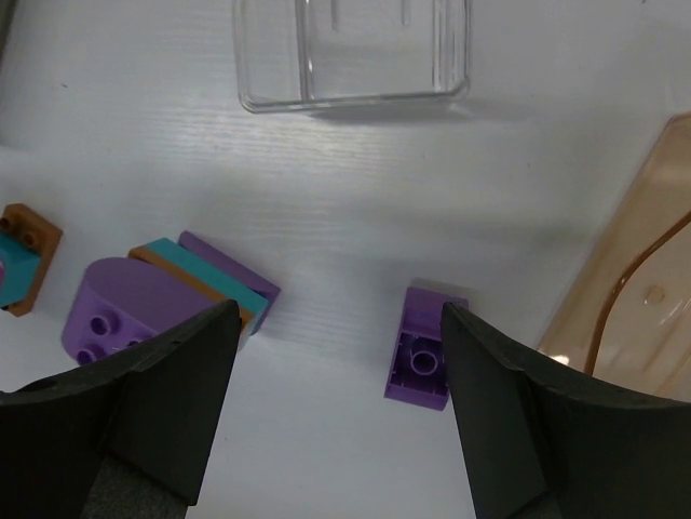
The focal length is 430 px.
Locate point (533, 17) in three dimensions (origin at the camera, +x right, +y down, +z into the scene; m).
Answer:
(0.078, -0.104, 0.184)

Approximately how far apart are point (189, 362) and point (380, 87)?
152 mm

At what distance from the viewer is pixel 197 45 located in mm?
210

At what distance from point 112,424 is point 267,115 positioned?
17.1cm

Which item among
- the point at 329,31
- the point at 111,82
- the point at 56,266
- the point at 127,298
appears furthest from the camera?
the point at 56,266

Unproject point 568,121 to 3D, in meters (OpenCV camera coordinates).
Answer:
(0.097, -0.061, 0.191)

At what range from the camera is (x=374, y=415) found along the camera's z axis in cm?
24.3

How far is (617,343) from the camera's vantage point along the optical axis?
0.687 ft

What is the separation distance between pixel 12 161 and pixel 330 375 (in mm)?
221

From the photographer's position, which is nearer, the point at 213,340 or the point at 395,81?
the point at 213,340

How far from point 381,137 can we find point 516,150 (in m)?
0.064

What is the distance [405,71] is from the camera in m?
0.197

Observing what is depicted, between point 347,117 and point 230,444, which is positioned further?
point 230,444

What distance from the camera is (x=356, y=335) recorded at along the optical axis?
233 millimetres

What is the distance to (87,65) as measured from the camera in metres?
0.221

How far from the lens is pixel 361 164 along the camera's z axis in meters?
0.211

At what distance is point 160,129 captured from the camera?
0.223 meters

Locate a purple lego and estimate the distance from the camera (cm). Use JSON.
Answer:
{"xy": [423, 348], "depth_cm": 20.7}
